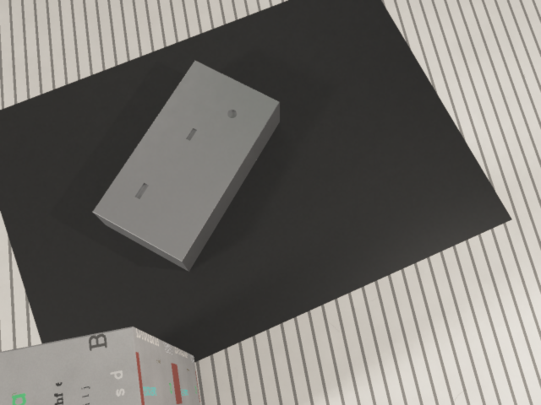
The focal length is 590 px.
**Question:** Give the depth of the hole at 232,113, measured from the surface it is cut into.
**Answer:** 0.5 centimeters

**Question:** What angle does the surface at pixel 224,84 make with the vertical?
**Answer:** 90°

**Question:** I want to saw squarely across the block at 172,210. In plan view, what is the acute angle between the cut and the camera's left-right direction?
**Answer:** 31°

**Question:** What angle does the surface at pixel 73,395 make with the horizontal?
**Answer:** 0°

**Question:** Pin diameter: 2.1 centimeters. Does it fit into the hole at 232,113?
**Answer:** no

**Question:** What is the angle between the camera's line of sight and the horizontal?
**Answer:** 72°

